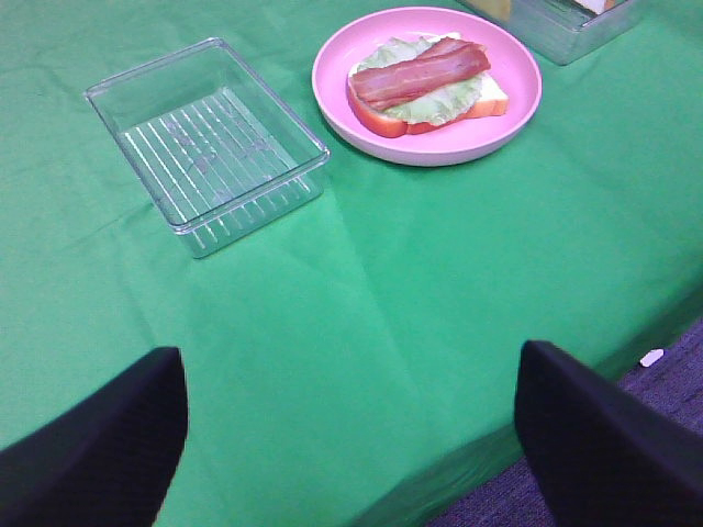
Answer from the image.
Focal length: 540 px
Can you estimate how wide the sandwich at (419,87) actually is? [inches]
Roughly 5.3 inches.

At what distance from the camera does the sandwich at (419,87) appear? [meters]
Roughly 0.492 meters.

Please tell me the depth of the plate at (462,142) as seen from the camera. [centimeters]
Roughly 48.8 centimeters.

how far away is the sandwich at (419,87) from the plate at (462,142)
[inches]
Roughly 2.5 inches.

